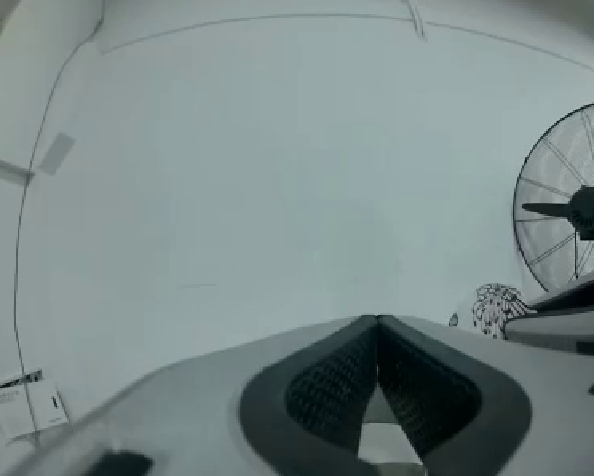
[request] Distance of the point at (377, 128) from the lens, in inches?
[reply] 33.2 inches
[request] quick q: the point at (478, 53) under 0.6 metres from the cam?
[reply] No
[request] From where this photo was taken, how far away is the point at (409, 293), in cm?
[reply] 81.3 centimetres
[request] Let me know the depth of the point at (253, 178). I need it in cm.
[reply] 88.1 centimetres
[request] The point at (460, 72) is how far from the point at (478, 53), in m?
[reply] 0.239 metres
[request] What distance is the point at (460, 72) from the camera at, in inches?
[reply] 31.9 inches
